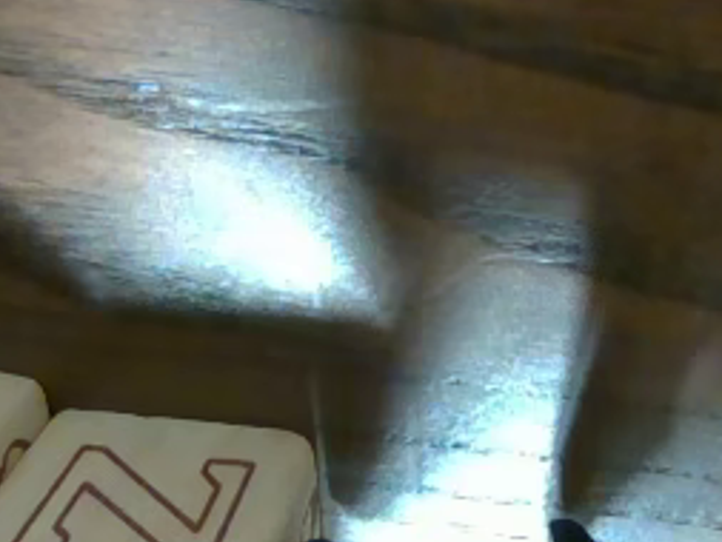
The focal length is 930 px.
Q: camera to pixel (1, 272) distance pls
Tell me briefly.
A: Roughly 9.7 centimetres.
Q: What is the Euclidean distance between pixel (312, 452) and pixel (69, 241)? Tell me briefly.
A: Looks like 3.3 centimetres.
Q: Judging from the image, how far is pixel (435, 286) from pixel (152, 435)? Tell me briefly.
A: Roughly 3.5 centimetres.
